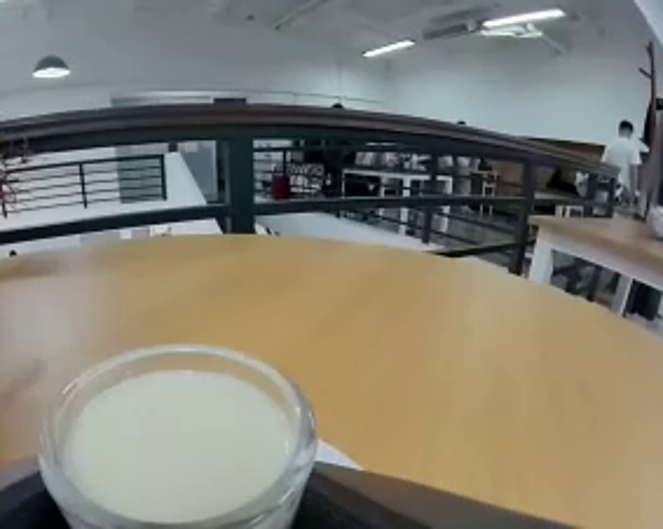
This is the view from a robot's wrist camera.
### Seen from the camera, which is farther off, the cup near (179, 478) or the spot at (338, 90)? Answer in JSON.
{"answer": "spot at (338, 90)"}

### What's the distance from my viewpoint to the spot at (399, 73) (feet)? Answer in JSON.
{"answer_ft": 20.5}

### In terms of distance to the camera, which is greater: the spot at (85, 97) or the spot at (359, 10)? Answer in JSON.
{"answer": "spot at (359, 10)"}

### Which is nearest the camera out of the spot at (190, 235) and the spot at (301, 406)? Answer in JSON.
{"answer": "spot at (301, 406)"}

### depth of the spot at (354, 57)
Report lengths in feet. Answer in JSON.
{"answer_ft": 20.6}

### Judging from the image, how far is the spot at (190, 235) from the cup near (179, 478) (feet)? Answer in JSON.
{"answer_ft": 1.7}

